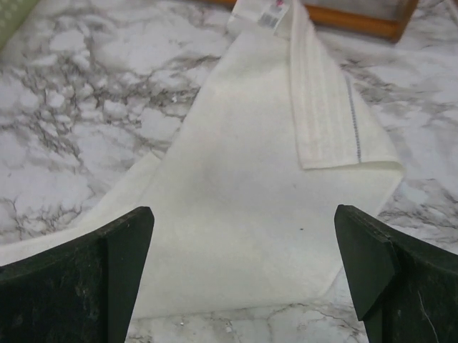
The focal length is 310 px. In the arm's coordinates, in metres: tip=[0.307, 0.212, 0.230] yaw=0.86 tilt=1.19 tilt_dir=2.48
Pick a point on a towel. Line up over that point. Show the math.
Towel: at (280, 153)
Where the gripper would land: (272, 246)
Gap right in the picture ≈ 0.012 m
Gap up in the picture ≈ 0.110 m
Picture right, in the arm's axes = (cos(yaw), sin(yaw)) = (cos(0.86), sin(0.86)) = (0.652, 0.758)
Picture up, in the arm's axes = (-sin(yaw), cos(yaw)) = (-0.758, 0.652)
Move = gap right · picture right + gap up · picture up = 0.012 · (0.652, 0.758) + 0.110 · (-0.758, 0.652) = (-0.076, 0.081) m
New position = tip + move = (0.307, 0.212) + (-0.076, 0.081) = (0.231, 0.293) m
Distance to move = √((-0.076)² + 0.081²) = 0.111 m
Already lined up (within 0.02 m)? 0.111 ≥ 0.02, so no
